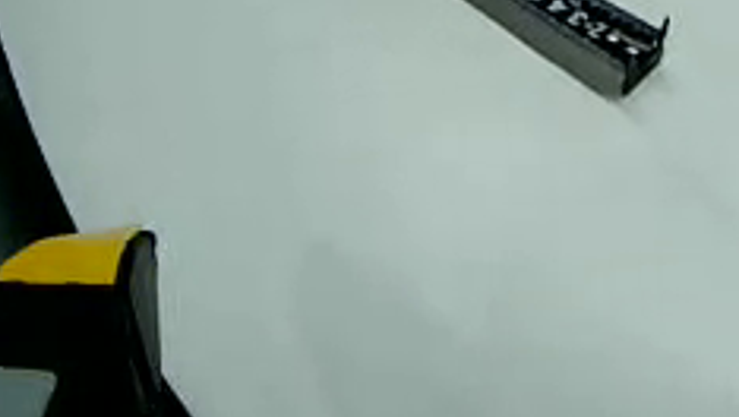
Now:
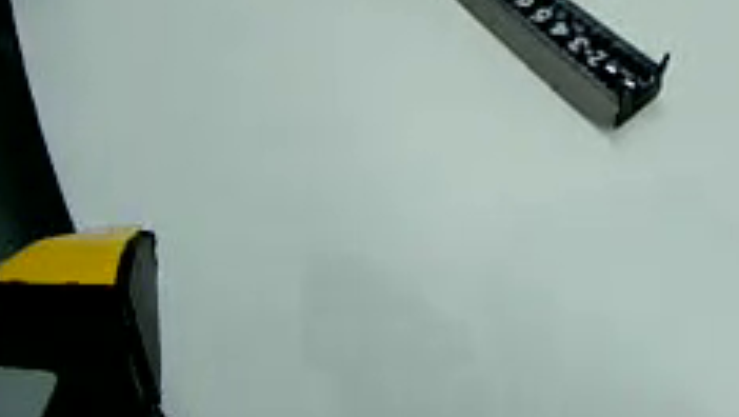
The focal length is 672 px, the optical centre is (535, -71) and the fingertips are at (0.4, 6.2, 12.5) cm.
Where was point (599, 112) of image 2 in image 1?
[605, 82]
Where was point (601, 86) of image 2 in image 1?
[605, 56]
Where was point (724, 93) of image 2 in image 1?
[725, 57]
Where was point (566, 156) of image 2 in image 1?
[571, 130]
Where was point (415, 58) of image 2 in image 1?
[414, 48]
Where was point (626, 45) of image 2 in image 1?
[626, 15]
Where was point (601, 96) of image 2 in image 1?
[606, 66]
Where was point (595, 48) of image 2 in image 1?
[594, 21]
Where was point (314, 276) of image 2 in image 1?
[310, 266]
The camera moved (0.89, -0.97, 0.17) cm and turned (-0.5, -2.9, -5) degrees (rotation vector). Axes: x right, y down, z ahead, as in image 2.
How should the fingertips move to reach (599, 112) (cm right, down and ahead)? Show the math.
Same point in image 1: (605, 82)
Lens distortion: small
With the camera's turn undone = (605, 82) rotated by (0.5, 2.9, 5) degrees = (626, 84)
Disparity in y = 84 - 112 = -28 px
Pixels from centre = 84 - (-71) = 155 px
Depth = (focal length * move down - pixels from centre * move ahead) / disparity = (672 * (-0.97) - 155 * 0.17) / (-28) = (-651.84 - 26.35) / (-28) = -678.19 / (-28) = 24.2 cm
Right of the camera ~ 2.4 cm
Down from the camera ~ 6.8 cm
From the fingertips = (right, down, depth) - fingertips = (2.4, 6.8, 24.2) - (0.4, 6.2, 12.5) = (2.0, 0.6, 11.7) cm
If I closed now, would that point be between the fingertips? no
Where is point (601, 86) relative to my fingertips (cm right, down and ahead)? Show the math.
Same point in image 1: (605, 56)
Lens distortion: too large to triangulate
Depth ~ 22.9 cm
Right of the camera ~ 2.3 cm
Down from the camera ~ 5.5 cm
From the fingertips = (right, down, depth) - fingertips = (2.3, 5.5, 22.9) - (0.4, 6.2, 12.5) = (1.9, -0.7, 10.4) cm
If I closed now, would that point be between the fingertips? no
